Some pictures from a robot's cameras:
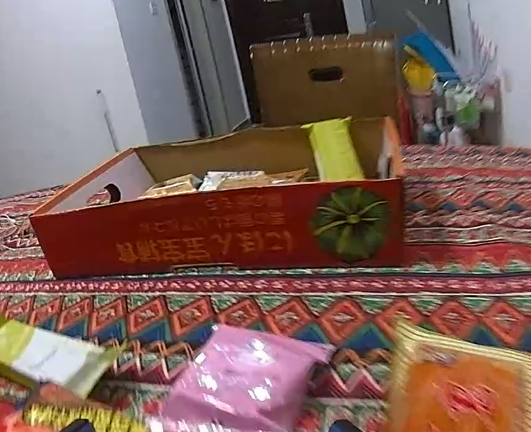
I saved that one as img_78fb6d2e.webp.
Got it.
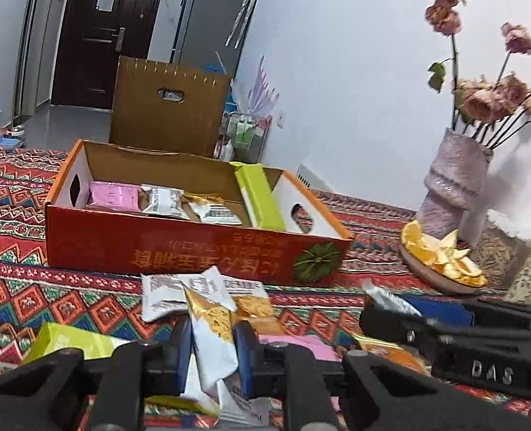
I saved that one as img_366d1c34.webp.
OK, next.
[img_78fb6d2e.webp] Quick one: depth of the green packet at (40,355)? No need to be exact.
26 cm
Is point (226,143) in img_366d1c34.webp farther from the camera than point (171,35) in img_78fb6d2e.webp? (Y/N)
N
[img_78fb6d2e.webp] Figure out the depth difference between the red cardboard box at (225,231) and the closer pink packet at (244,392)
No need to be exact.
15 cm
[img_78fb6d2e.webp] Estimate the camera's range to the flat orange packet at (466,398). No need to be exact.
19 cm
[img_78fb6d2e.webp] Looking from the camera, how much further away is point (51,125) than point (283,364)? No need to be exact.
276 cm
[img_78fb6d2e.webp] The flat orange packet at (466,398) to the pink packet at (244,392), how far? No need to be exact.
11 cm
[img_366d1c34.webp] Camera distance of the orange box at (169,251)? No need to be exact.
34 cm
